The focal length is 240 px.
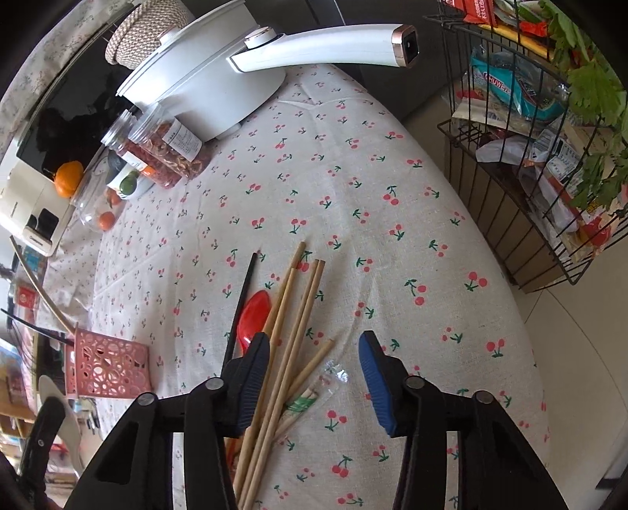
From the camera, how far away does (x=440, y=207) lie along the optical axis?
0.15 metres

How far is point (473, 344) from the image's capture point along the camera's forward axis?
120 mm

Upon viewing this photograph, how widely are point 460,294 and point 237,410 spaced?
0.14 meters

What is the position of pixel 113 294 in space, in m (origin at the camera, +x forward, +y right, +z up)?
(0.296, -0.337, -0.029)

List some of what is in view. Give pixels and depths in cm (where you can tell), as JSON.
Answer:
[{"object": "black chopstick", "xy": [243, 297], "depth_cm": 19.6}, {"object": "wire rack", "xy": [529, 165]}, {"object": "long handle", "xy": [325, 47]}]

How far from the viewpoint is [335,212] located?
0.619 feet

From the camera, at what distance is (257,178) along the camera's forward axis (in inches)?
9.28

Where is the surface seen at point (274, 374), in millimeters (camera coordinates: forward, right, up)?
(163, -30, -71)

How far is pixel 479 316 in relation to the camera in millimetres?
124

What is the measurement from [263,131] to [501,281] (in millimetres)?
302

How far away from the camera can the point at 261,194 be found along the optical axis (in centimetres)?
22.5

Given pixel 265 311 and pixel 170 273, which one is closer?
pixel 265 311

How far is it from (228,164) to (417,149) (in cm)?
21.9

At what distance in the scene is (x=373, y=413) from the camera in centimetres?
13.2

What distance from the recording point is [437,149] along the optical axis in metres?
0.50

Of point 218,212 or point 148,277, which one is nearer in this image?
point 218,212

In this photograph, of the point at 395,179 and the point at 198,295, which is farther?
the point at 198,295

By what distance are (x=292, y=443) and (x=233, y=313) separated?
11.7 centimetres
